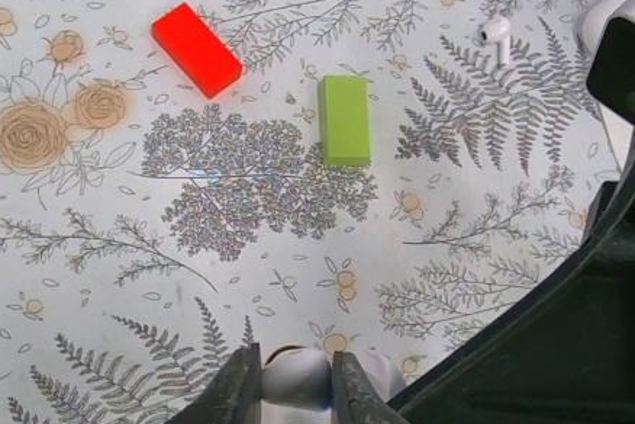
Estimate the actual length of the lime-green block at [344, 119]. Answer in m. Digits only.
0.054
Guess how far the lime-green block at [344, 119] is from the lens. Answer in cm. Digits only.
35.1
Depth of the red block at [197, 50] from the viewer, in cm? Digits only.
34.6
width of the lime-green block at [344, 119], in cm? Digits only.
2.7
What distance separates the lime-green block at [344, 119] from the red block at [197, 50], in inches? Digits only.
3.5
